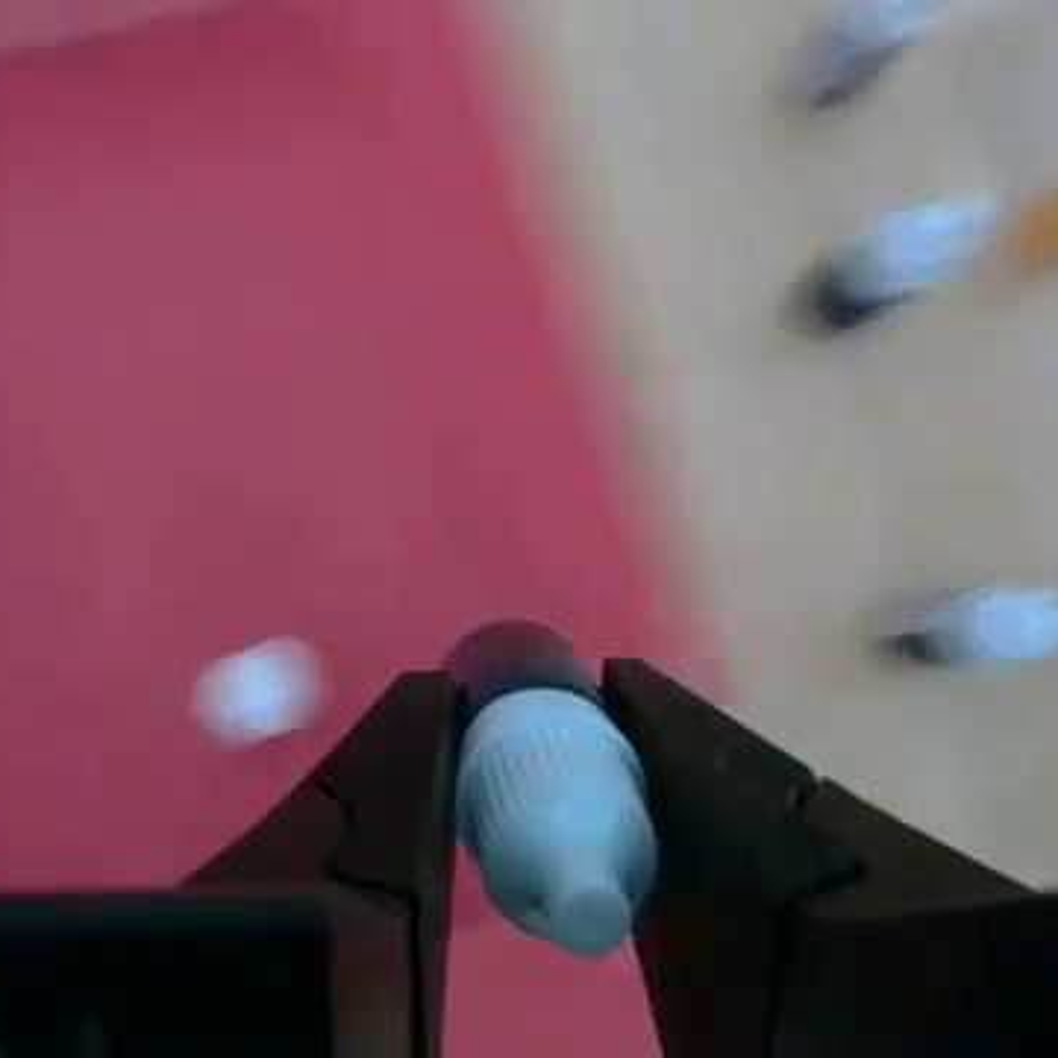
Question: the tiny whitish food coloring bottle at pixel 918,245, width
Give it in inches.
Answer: 0.8 in

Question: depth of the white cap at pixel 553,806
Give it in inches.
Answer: 3.1 in

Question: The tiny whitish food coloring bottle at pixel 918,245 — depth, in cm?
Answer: 21.2 cm

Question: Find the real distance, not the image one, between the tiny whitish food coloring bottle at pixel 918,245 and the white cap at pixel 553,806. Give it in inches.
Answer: 7.4 in

